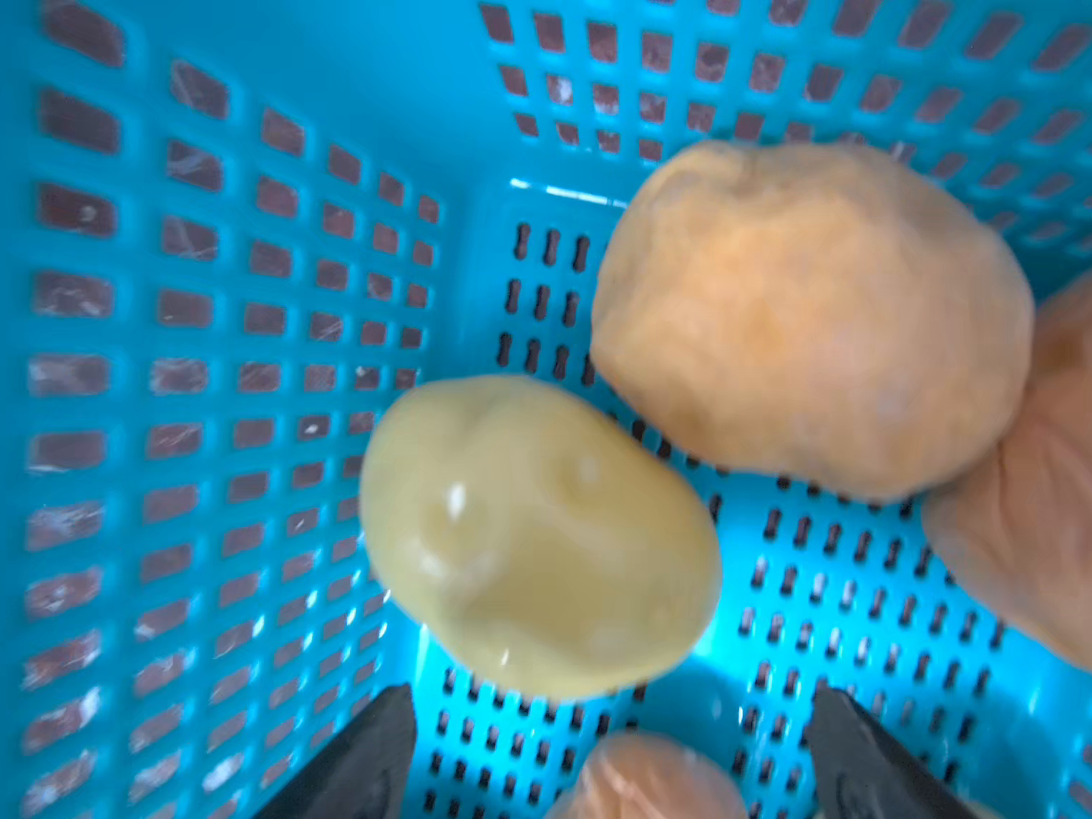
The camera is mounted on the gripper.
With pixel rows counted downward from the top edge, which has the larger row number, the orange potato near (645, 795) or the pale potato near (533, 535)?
The orange potato
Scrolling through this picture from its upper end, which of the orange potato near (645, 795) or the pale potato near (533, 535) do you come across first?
The pale potato
